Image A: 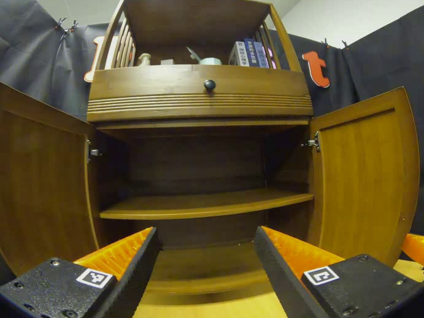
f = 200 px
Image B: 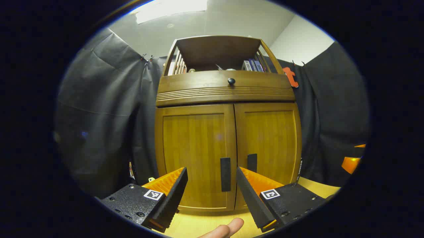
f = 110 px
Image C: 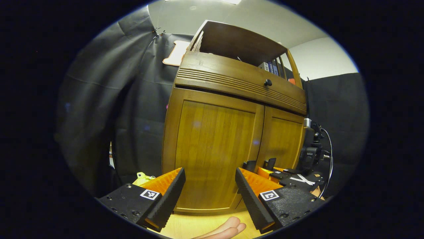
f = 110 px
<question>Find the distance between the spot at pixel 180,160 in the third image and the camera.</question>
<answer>24.1 cm</answer>
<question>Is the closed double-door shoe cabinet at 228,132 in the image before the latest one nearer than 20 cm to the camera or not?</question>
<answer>No</answer>
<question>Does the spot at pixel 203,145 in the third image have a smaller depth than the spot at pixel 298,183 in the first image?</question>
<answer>Yes</answer>
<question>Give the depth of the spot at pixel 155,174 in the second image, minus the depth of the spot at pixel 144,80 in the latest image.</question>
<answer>8.6 cm</answer>
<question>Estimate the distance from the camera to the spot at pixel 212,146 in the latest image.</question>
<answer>25.9 cm</answer>
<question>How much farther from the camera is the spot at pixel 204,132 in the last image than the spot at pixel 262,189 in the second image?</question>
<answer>17.7 cm</answer>
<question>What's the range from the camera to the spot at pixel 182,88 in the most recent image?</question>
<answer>25.5 cm</answer>
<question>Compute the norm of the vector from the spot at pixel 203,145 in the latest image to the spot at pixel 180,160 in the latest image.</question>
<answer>7.4 cm</answer>
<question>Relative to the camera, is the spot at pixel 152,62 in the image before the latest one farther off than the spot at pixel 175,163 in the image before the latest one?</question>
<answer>Yes</answer>
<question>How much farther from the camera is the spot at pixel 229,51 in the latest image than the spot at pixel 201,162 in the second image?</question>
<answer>28.9 cm</answer>
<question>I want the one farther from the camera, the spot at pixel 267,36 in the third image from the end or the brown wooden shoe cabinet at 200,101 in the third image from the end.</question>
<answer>The spot at pixel 267,36 in the third image from the end</answer>
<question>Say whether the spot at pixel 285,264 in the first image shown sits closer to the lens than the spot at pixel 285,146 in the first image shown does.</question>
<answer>Yes</answer>
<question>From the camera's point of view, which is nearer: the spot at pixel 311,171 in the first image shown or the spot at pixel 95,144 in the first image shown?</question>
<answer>The spot at pixel 95,144 in the first image shown</answer>
